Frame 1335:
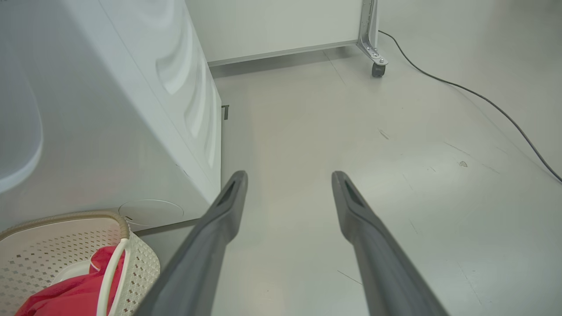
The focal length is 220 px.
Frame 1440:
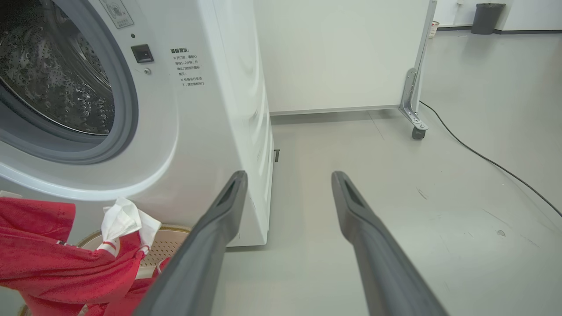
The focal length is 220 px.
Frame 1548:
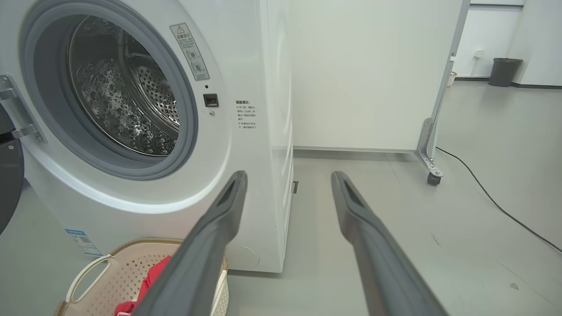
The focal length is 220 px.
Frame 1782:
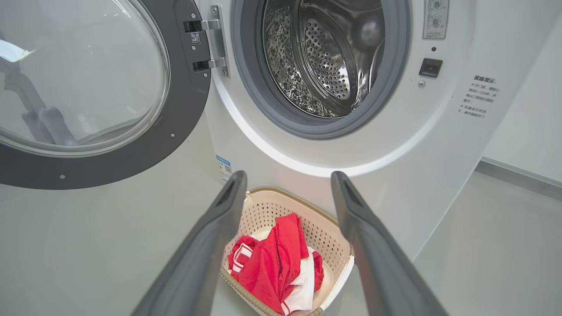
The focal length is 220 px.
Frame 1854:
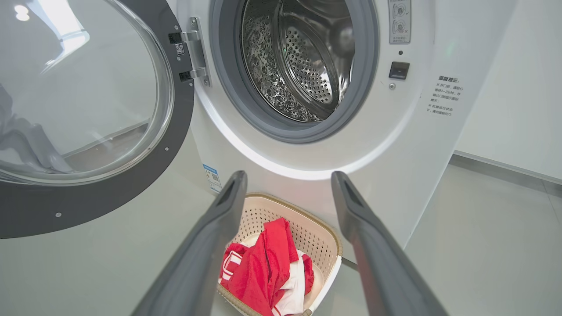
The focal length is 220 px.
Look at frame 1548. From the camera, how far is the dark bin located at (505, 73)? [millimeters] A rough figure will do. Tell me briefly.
About 2107mm.

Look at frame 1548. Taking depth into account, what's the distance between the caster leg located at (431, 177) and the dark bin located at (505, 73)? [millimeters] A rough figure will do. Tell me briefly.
~2379mm

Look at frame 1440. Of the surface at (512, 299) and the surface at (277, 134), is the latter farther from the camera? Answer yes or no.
Yes.

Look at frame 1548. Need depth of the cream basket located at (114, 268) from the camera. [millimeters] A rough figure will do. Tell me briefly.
Somewhere near 453mm.

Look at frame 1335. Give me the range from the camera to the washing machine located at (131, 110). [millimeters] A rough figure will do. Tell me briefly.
It's 231mm away.

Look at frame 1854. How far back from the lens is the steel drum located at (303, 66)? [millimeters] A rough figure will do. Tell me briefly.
About 700mm from the camera.

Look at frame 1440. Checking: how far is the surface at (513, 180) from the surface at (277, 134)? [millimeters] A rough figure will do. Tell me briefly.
About 790mm.

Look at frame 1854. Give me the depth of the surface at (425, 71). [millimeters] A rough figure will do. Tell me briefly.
Roughly 243mm.

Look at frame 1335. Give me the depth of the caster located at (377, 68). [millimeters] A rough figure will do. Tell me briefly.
Maybe 739mm.

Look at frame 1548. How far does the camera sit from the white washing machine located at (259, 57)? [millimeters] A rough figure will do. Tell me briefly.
The white washing machine located at (259, 57) sits about 277mm away.

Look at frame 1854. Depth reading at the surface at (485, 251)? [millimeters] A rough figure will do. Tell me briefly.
Close to 529mm.

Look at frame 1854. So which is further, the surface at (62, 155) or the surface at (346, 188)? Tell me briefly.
The surface at (62, 155) lies farther out.

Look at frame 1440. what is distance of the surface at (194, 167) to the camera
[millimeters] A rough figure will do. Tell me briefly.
It's about 345mm away.

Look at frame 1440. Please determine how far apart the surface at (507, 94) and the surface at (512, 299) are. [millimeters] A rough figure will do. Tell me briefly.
Around 1112mm, point to point.

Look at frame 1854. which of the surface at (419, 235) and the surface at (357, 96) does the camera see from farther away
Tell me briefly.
The surface at (419, 235).

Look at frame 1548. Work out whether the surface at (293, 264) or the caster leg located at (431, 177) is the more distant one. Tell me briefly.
I'd go with the caster leg located at (431, 177).

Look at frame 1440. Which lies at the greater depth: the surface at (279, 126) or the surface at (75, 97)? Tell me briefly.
It would be the surface at (279, 126).

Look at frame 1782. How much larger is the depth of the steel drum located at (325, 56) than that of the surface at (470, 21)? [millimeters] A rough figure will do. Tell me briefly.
Looks like 473mm.

